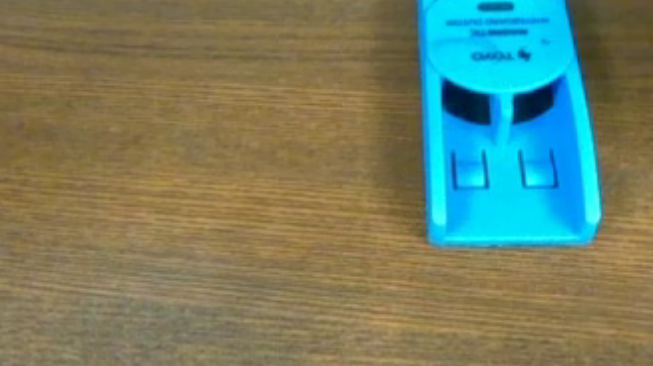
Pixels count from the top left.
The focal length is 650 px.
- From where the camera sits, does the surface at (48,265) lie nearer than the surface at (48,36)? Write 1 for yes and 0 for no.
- 1
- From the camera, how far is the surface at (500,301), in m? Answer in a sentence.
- It's about 0.201 m away.
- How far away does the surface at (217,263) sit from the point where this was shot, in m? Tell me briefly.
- Looks like 0.218 m.
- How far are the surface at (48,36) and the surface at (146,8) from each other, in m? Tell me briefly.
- Roughly 0.043 m in a straight line.
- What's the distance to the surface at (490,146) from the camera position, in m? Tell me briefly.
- 0.222 m, roughly.
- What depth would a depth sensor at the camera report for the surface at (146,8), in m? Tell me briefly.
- Depth: 0.290 m.
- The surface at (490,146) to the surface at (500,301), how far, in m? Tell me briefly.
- Estimated: 0.054 m.
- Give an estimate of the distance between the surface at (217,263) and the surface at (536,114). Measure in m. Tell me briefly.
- Roughly 0.119 m in a straight line.
